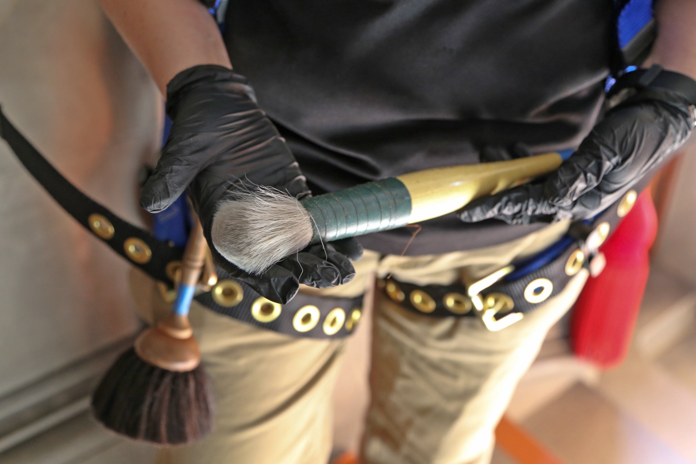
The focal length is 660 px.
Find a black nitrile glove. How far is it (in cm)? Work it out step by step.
Position in the image: (232, 165)
Edges: (172, 79), (316, 286)
Span in the image = √((316 - 172)² + (286 - 79)²) = 252 px
Real span ≈ 17.8 cm
Depth = focal length · real span / span in the image = 660 · 17.8 / 252 = 46.6 cm
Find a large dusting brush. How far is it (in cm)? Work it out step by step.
Position in the image: (355, 208)
Edges: (214, 239), (559, 164)
Span in the image = √((559 - 214)² + (239 - 164)²) = 353 px
Real span ≈ 23.8 cm
Depth = focal length · real span / span in the image = 660 · 23.8 / 353 = 44.5 cm
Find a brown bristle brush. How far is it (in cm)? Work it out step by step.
Position in the image: (163, 373)
Edges: (144, 440), (198, 223)
Span in the image = √((198 - 144)² + (440 - 223)²) = 224 px
Real span ≈ 19.0 cm
Depth = focal length · real span / span in the image = 660 · 19.0 / 224 = 56.0 cm
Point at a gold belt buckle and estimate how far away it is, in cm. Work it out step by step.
Position in the image: (493, 301)
Edges: (486, 276), (500, 330)
Span in the image = √((500 - 486)² + (330 - 276)²) = 56 px
Real span ≈ 5.1 cm
Depth = focal length · real span / span in the image = 660 · 5.1 / 56 = 60.1 cm
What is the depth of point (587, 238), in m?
0.615
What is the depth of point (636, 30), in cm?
55.0
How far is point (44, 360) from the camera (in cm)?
68.6
